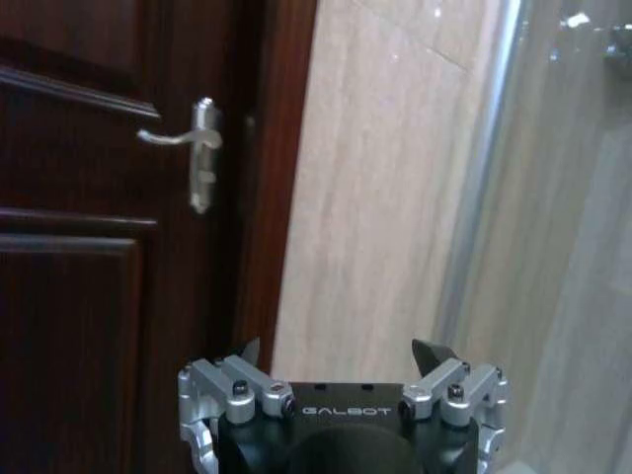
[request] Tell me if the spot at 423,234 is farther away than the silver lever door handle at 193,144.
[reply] Yes
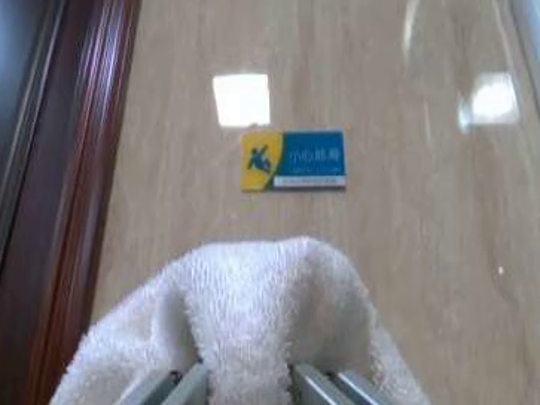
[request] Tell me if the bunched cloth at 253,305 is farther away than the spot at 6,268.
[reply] No
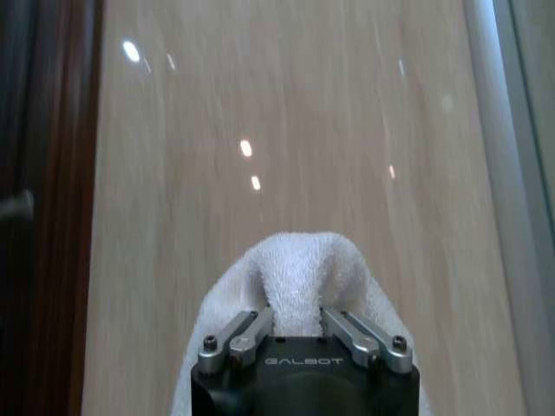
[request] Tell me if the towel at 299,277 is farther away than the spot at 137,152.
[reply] No
